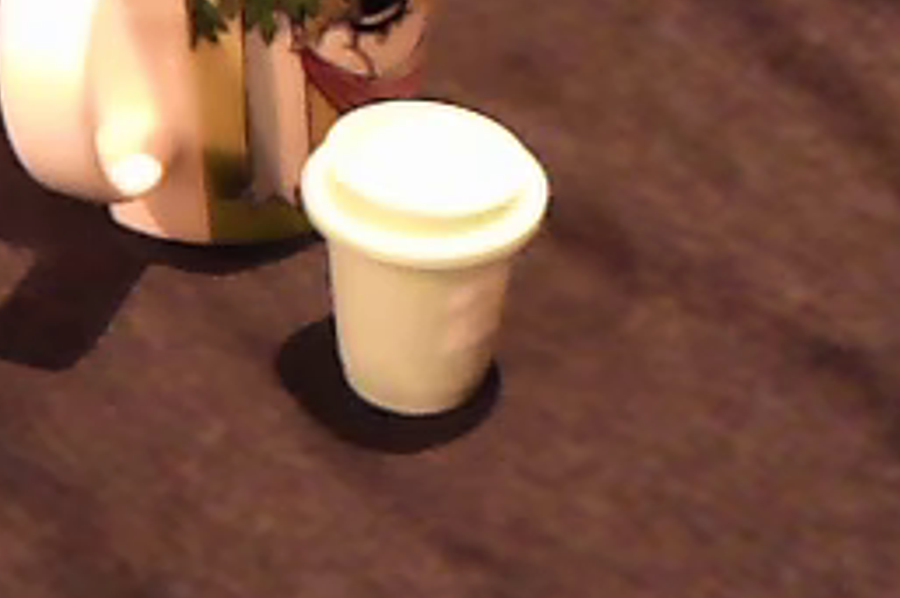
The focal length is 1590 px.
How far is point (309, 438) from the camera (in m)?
0.253
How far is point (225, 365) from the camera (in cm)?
26.5
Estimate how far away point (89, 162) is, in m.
0.247
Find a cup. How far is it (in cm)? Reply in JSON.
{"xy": [428, 194], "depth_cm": 23.5}
